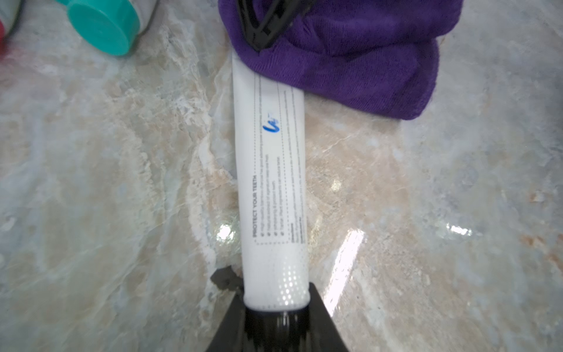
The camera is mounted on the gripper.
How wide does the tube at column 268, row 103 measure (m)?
0.034 m
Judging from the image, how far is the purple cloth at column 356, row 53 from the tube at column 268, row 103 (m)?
0.066 m
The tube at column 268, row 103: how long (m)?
0.115 m
